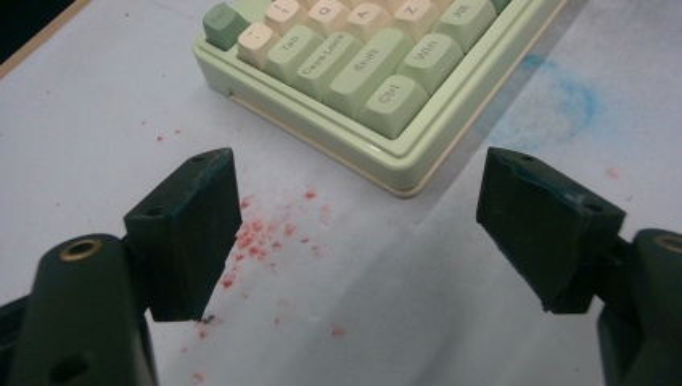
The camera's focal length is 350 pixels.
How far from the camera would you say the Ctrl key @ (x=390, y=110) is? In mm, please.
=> 124
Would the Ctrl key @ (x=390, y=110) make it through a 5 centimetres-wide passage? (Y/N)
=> Y
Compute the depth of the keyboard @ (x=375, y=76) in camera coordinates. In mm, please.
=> 134
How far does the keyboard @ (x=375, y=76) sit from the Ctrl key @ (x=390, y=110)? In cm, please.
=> 2
